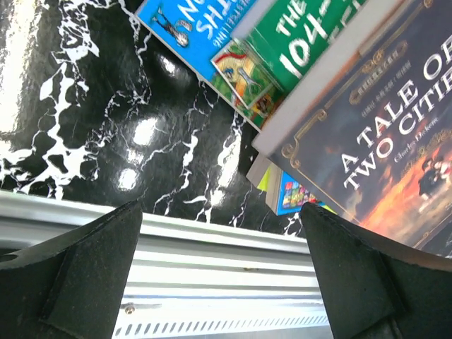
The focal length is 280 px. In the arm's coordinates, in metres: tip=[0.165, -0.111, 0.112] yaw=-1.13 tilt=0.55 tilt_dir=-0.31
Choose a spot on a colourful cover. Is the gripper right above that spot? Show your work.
Colourful cover: at (195, 30)
Going straight down, the gripper lands at: (176, 141)
Offset right in the picture ≈ 0.001 m
Offset up in the picture ≈ 0.086 m
Picture right, in the arm's axes = (cos(yaw), sin(yaw)) = (cos(-1.13), sin(-1.13)) = (0.427, -0.904)
Picture up, in the arm's axes = (-sin(yaw), cos(yaw)) = (0.904, 0.427)
Move = offset right * picture right + offset up * picture up = 0.001 * (0.427, -0.904) + 0.086 * (0.904, 0.427) = (0.078, 0.036) m
Target = tip + move = (0.165, -0.111) + (0.078, 0.036) = (0.243, -0.075) m
Distance to move = sqrt(0.078^2 + 0.036^2) = 0.086 m
Lined up (within 0.02 m)? 0.086 >= 0.02, so no
